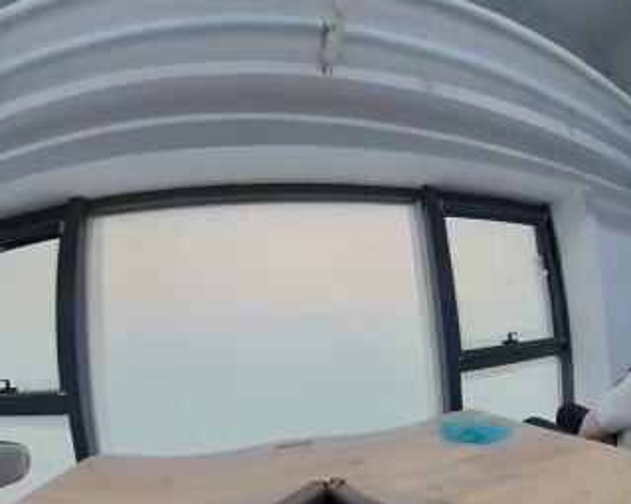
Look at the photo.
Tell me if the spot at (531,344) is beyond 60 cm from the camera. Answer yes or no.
yes
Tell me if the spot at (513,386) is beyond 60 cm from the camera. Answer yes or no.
yes
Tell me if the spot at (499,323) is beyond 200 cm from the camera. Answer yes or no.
no
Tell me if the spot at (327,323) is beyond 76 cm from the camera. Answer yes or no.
yes
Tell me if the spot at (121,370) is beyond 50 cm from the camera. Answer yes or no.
yes
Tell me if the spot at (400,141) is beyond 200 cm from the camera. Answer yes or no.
no
